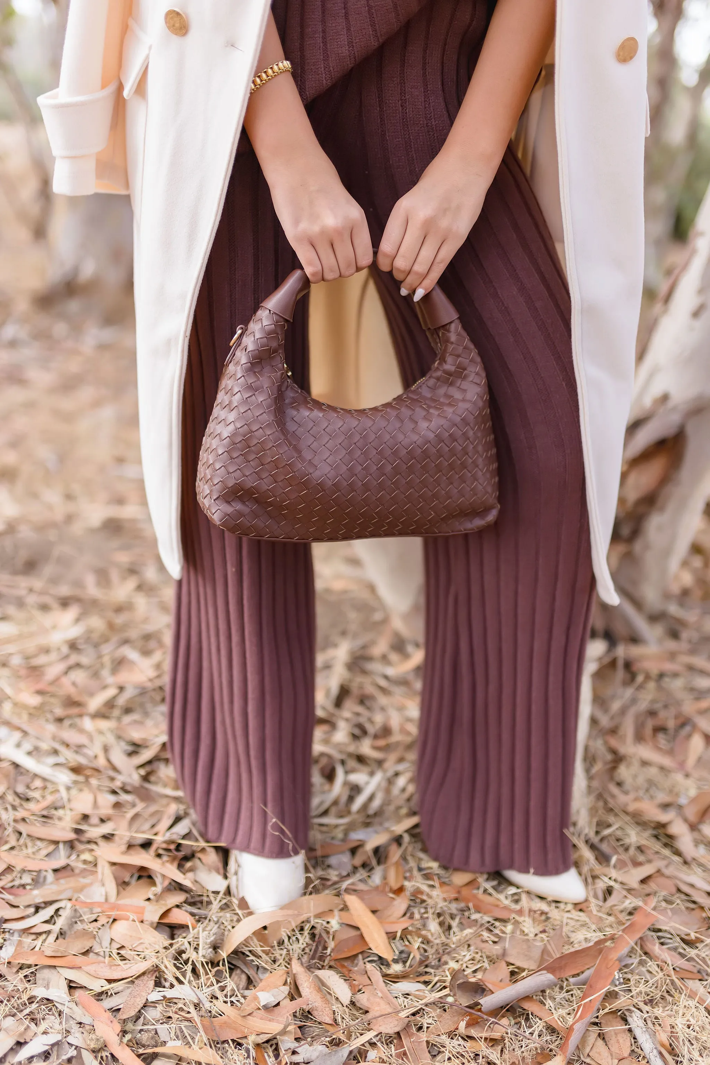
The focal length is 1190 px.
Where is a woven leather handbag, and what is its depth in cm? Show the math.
Location: (348, 448)
Endpoints: (203, 440), (493, 444)
Apparent size = sqrt((493 - 203)**2 + (444 - 440)**2) = 290 px
Physical size ~ 31.0 cm
Distance = focal length * physical size / apparent size = 1190 * 31.0 / 290 = 127.2 cm
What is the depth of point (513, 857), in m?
1.589
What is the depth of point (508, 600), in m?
1.494
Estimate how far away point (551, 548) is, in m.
1.449
